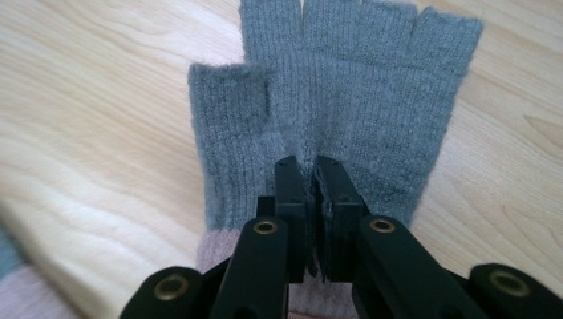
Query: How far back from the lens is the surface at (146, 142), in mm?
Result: 167 mm
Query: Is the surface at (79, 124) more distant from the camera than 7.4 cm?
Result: yes
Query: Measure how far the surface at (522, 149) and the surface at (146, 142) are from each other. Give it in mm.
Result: 218 mm
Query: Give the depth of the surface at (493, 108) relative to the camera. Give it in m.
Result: 0.170 m
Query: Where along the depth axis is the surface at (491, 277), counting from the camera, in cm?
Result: 5.6 cm
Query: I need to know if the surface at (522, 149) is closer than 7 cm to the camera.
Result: no
